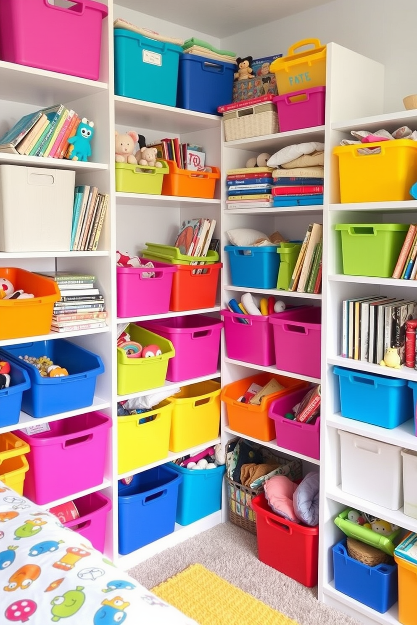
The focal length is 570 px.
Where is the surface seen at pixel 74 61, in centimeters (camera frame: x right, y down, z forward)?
(-47, -89, 204)

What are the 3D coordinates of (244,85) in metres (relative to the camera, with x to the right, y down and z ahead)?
(0.16, -1.02, 2.59)

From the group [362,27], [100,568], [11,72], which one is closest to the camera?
[100,568]

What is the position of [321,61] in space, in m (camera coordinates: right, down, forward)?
(0.42, -0.94, 2.15)

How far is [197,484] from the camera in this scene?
2.68 meters

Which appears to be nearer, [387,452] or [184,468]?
[387,452]

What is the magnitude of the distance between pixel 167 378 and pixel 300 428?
64cm

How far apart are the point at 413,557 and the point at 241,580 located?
0.76m

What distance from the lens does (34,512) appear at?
1.51 meters

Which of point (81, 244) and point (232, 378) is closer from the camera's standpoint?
point (81, 244)

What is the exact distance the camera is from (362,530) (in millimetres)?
2158

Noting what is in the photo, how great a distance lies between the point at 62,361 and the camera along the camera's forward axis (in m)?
2.50

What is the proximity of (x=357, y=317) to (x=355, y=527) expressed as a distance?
80cm

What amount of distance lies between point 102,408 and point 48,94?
123 centimetres

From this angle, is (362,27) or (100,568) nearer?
(100,568)

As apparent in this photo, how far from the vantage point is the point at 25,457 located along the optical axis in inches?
82.2

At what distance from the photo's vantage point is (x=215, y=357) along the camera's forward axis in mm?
2723

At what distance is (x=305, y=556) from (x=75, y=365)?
1225 millimetres

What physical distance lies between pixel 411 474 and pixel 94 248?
143cm

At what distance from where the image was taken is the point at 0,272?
7.45ft

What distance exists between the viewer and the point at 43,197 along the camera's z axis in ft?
6.70

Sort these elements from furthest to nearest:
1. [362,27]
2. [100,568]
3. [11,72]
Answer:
[362,27], [11,72], [100,568]

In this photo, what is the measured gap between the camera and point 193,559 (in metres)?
2.51
